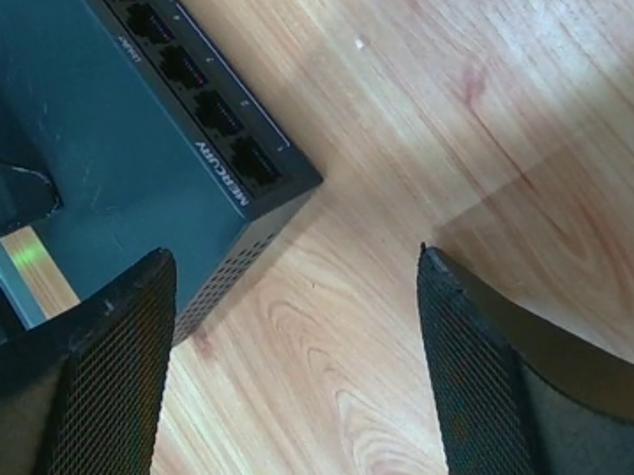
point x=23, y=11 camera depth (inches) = 6.9
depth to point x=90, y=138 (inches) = 7.0
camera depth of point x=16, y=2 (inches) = 6.9
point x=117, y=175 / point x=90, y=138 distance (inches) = 0.5
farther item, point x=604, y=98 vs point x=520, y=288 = point x=520, y=288
